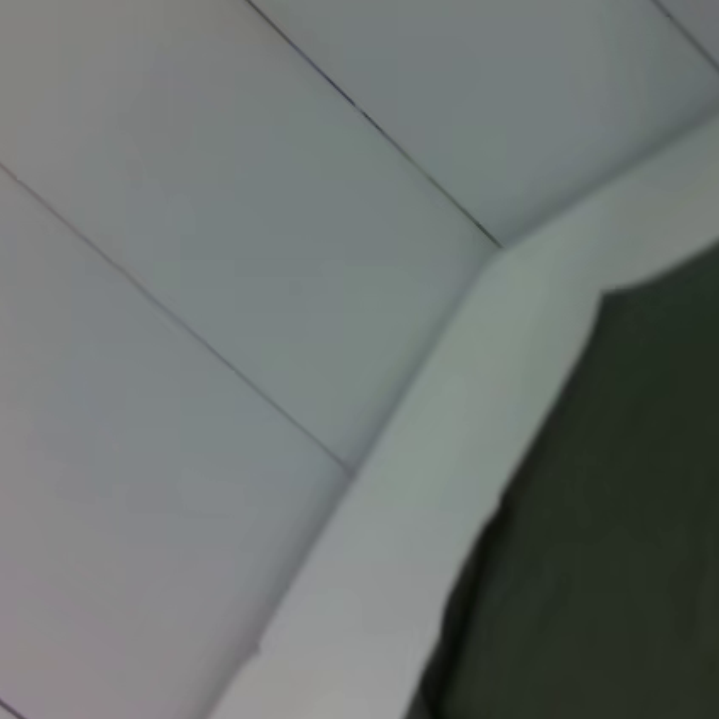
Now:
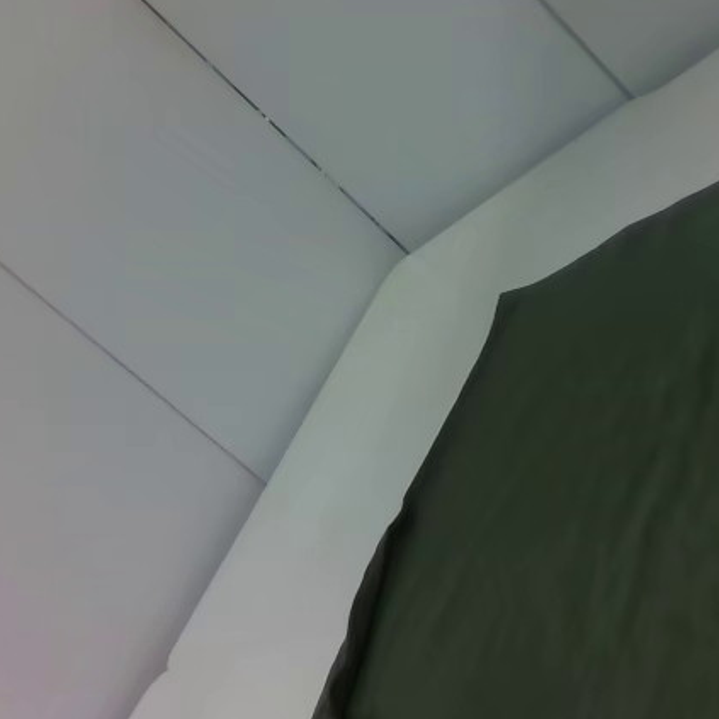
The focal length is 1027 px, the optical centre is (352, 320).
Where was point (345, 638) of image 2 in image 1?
[438, 632]
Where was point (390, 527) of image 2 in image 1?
[485, 523]
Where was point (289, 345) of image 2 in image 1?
[380, 338]
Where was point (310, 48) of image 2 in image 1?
[410, 41]
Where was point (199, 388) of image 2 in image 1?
[292, 377]
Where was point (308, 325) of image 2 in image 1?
[399, 318]
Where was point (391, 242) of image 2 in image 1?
[484, 236]
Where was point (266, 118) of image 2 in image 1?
[362, 110]
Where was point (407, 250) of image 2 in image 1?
[501, 245]
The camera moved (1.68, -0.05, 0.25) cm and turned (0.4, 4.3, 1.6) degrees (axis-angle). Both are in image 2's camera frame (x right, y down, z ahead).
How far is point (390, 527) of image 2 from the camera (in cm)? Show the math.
Match in image 1: (485, 523)
Lens distortion: small
Corrected for the turn = (485, 523) rotated by (-0.4, -4.3, -1.6) degrees = (413, 526)
Parallax in x = 413 - 390 = 23 px
Pixels from centre = 413 - 352 = 61 px
Depth = (focal length × move right - pixels from centre × move ahead) / parallax = (1027 × 1.68 - 61 × 0.25) / 23 = (1725.36 - 15.25) / 23 = 1710.11 / 23 = 74.4 cm
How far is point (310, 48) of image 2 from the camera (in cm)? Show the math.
Match in image 1: (410, 41)
Lens distortion: small
Corrected for the turn = (410, 41) rotated by (-0.4, -4.3, -1.6) degrees = (325, 49)
Parallax in x = 325 - 310 = 15 px
Pixels from centre = 325 - 352 = -27 px
Depth = (focal length × move right - pixels from centre × move ahead) / parallax = (1027 × 1.68 - (-27) × 0.25) / 15 = (1725.36 - (-6.75)) / 15 = 1732.11 / 15 = 115.5 cm
